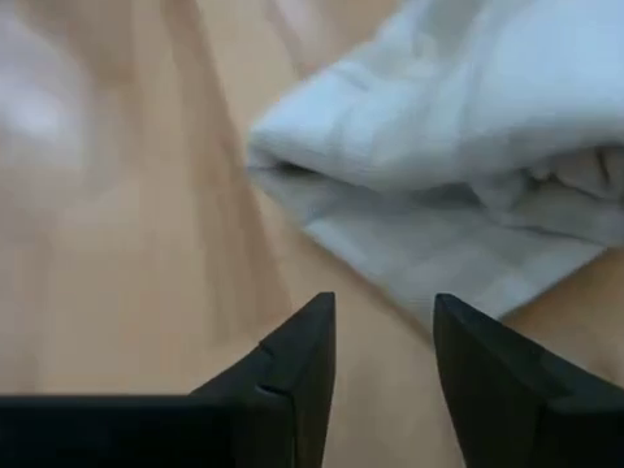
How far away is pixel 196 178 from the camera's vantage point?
199 millimetres

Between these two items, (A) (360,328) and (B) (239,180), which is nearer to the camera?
(A) (360,328)

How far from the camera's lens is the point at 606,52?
78 millimetres

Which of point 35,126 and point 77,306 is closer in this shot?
point 77,306

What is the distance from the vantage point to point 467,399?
0.08m

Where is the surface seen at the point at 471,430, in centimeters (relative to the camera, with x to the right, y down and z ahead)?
(3.1, 3.9, 8.0)

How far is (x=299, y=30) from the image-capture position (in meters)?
0.24

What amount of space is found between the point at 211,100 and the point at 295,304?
13.5 centimetres

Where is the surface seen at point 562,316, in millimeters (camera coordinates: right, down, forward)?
(73, 24, 117)

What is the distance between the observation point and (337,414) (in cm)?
12.3

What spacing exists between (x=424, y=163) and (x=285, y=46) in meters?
0.17

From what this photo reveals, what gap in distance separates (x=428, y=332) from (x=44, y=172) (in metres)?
0.22

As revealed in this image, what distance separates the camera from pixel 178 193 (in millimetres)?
198

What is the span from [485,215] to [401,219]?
0.079 ft

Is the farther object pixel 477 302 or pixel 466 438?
pixel 477 302

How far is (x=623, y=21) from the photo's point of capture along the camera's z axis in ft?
0.27

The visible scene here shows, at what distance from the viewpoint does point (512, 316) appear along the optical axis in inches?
4.63

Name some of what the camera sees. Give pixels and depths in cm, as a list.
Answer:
- towel [518, 143]: 8.4 cm
